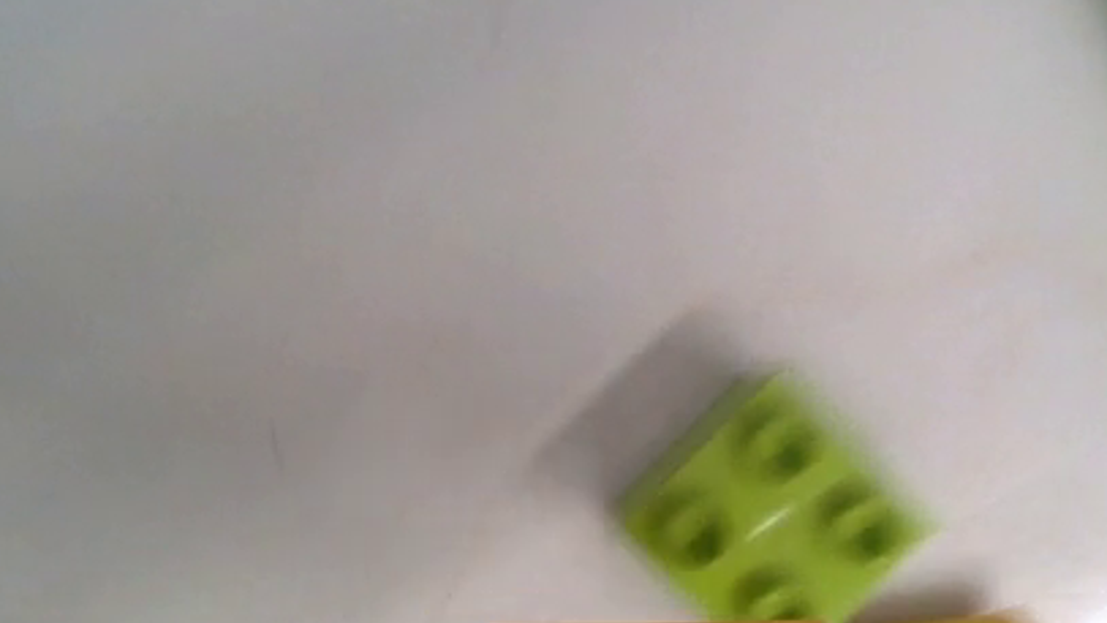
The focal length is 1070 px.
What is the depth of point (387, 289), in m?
0.156
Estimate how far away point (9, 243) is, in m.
0.149
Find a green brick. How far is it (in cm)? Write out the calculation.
Position in the image: (765, 515)
Edges: (693, 599), (847, 446)
Size in pixels = √((847 - 693)² + (599 - 446)²) = 217 px
True size ≈ 3.0 cm
Distance from the camera = focal length · true size / size in pixels = 1070 · 3.0 / 217 = 14.8 cm
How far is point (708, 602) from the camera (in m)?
0.146
